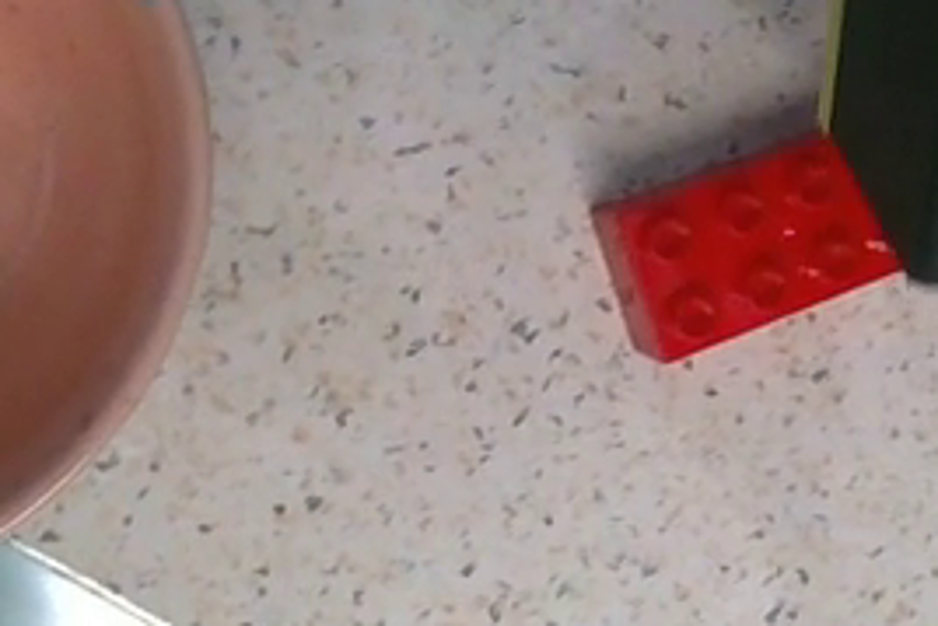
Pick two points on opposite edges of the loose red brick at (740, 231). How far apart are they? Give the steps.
Real size ≈ 3.4 cm
Edges: (717, 164), (773, 322)
Size in the image = √((773 − 717)² + (322 − 164)²) = 168 px
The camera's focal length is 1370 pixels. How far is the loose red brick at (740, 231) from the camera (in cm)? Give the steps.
Distance from the camera = focal length × real size / size in the image = 1370 × 3.4 / 168 = 27.7 cm
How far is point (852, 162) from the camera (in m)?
0.235
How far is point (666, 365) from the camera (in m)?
0.288
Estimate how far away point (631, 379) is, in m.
0.286
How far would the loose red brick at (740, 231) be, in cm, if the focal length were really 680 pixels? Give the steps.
Distance from the camera = focal length × real size / size in the image = 680 × 3.4 / 168 = 13.8 cm
